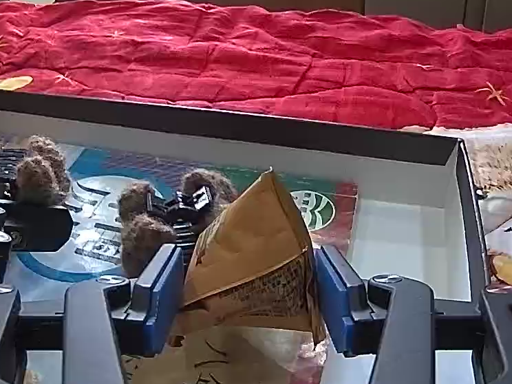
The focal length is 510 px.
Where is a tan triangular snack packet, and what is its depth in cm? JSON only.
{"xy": [251, 271], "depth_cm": 12.6}
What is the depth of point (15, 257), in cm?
21.3
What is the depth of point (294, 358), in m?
0.17
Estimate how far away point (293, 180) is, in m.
0.26
